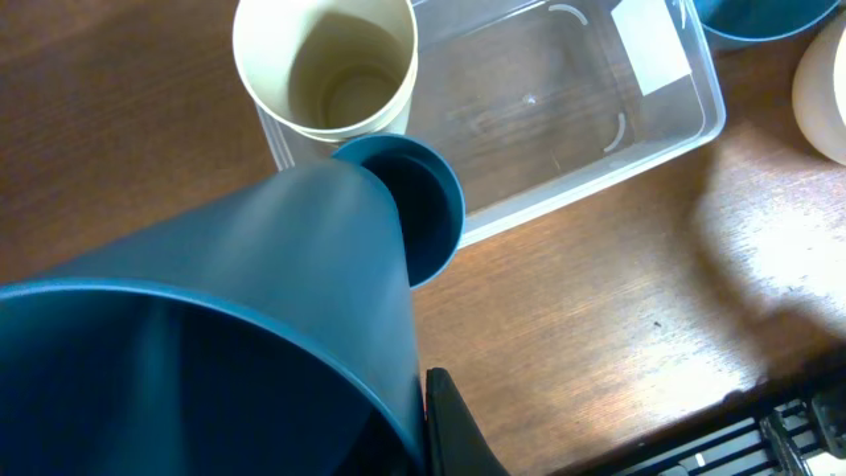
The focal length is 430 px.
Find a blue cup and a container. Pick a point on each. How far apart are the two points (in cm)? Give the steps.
Blue cup: at (406, 164), depth ≈ 26.9 cm
Container: at (569, 97), depth ≈ 40.9 cm
Difference across the image ≈ 17.4 cm
Depth difference = 40.9 - 26.9 = 14.0 cm
Distance = sqrt(difference across the image^2 + depth difference^2) = sqrt(17.4^2 + 14.0^2) = 22.3 cm
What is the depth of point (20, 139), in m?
0.414
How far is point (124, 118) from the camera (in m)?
0.412
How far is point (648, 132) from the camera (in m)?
0.394
